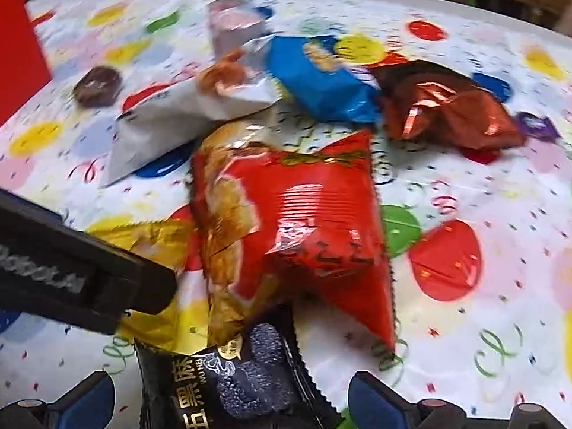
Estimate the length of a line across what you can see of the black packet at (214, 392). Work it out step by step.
Physical size ≈ 6.4 cm
Opposite edges: (141, 410), (307, 370)
Size in pixels = √((307 - 141)² + (410 - 370)²) = 171 px
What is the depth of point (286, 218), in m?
0.154
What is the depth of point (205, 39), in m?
0.371
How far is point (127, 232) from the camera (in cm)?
18.8
